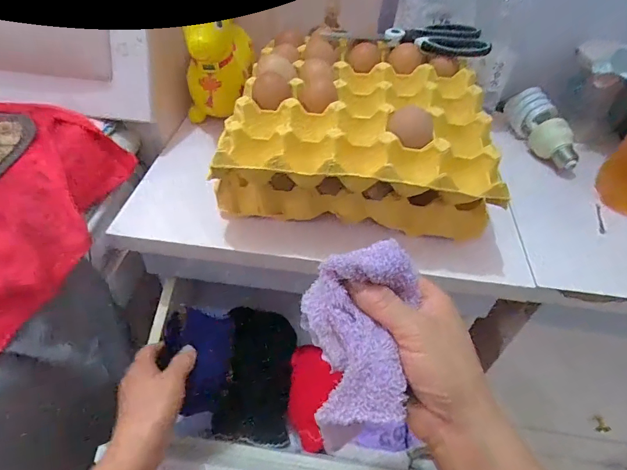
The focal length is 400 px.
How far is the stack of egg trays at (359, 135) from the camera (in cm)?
46.5
